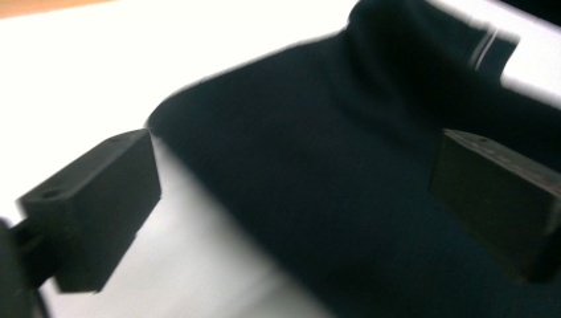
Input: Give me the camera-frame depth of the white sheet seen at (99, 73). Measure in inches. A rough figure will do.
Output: Around 9 inches.
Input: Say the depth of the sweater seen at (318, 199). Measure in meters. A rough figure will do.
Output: It's about 0.15 meters away.
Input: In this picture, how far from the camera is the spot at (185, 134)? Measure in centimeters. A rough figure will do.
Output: Approximately 17 centimeters.
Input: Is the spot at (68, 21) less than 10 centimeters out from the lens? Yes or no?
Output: No
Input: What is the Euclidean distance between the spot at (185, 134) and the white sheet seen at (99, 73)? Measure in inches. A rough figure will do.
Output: Straight line: 4 inches.
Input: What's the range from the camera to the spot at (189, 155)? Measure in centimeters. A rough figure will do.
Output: 16 centimeters from the camera.
